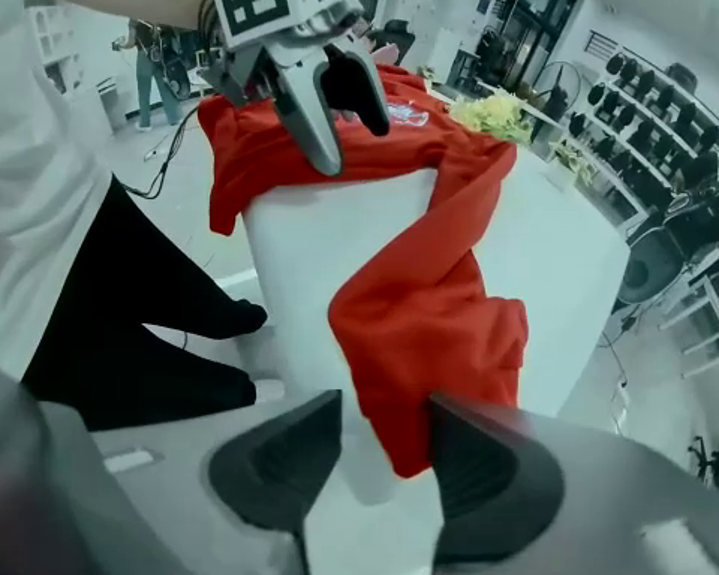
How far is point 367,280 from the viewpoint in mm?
146

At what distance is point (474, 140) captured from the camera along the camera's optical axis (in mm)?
279

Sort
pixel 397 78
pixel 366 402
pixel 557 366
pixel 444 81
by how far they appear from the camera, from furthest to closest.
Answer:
pixel 444 81, pixel 397 78, pixel 557 366, pixel 366 402

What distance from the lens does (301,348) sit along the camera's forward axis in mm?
139

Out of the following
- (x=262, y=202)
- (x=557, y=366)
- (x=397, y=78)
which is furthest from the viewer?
(x=397, y=78)

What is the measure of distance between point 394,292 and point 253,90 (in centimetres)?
19.7

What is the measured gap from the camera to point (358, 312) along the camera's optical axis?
0.14 m

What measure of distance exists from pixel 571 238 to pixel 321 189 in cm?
34.0

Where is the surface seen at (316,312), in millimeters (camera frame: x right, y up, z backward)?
(-28, -16, -148)

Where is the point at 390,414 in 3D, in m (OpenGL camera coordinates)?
(0.016, -0.069, -0.114)

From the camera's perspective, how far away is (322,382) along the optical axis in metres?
0.13

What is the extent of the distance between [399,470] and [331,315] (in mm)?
98

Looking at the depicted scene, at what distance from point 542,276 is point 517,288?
0.159 ft

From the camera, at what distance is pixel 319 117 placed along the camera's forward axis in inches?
5.61

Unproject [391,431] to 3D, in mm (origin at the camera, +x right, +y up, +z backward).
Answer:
(16, -79, -111)

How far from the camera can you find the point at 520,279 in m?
0.18

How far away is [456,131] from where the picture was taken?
11.78 inches

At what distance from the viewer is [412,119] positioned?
33.7 cm

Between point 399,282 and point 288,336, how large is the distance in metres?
0.08

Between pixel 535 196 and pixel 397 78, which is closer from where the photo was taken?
pixel 535 196

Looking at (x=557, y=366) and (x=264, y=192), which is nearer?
(x=557, y=366)

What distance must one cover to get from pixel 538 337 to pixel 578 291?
109 millimetres

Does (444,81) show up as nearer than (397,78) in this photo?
No
